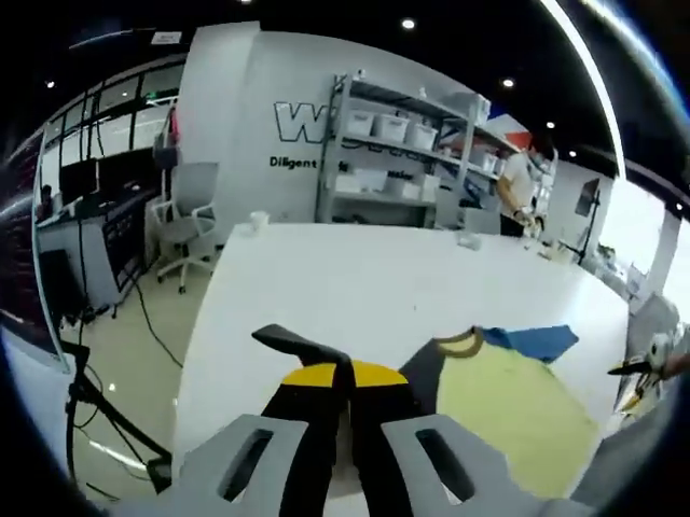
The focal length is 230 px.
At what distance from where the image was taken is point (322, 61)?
1856 millimetres

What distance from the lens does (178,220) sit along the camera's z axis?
1619 mm

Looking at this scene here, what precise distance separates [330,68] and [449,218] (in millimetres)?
2126

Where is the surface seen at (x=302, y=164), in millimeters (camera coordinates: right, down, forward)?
(-525, -1041, 2363)

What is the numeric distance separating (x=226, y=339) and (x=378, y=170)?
2.324m

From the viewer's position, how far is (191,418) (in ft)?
0.654

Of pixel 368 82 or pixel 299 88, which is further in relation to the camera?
pixel 299 88

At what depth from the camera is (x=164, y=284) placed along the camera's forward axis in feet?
4.924

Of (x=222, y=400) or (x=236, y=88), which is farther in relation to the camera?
(x=236, y=88)

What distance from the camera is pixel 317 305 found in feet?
1.616

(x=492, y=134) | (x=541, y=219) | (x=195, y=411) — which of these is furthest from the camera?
(x=492, y=134)

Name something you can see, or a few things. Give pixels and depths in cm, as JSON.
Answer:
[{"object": "office chair", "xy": [183, 222], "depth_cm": 159.3}, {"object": "blue sleeve", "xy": [535, 339], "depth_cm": 42.7}]

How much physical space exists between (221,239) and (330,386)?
8.931ft

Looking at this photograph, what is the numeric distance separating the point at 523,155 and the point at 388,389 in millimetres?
2064

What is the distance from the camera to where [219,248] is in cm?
237.7

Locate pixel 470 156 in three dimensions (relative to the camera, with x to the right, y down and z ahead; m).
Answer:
(1.683, -1.409, 2.648)

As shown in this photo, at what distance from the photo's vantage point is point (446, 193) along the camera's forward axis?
84.89 inches

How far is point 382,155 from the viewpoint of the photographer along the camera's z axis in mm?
2597
